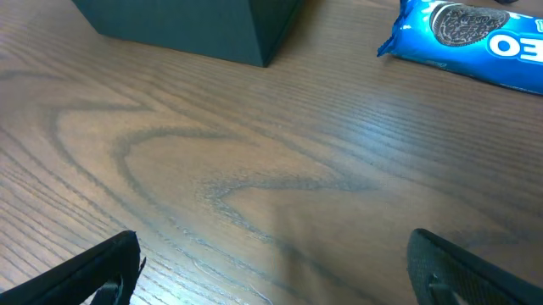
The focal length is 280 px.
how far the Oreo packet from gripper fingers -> Approx. 20.1 centimeters
